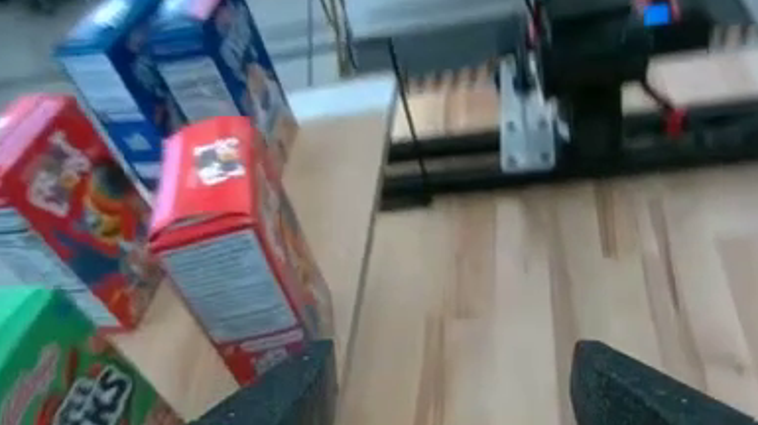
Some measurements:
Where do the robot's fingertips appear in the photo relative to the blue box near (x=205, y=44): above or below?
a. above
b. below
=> b
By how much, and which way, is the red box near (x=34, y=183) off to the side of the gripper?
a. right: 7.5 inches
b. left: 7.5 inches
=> b
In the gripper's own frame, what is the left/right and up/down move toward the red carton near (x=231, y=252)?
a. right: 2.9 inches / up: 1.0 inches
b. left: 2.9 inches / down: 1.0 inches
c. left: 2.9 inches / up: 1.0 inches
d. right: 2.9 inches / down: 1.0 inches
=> b
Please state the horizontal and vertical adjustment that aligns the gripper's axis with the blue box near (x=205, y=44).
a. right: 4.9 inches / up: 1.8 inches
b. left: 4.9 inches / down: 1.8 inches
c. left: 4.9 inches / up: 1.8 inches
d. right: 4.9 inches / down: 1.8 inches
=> c
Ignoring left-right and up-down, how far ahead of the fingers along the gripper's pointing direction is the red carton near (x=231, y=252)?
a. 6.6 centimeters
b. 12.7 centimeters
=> b
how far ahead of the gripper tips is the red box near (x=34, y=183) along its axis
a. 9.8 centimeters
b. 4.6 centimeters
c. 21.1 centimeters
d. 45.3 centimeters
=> c
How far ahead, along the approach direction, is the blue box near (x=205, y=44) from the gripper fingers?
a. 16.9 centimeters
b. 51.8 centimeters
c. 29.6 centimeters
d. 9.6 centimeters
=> c
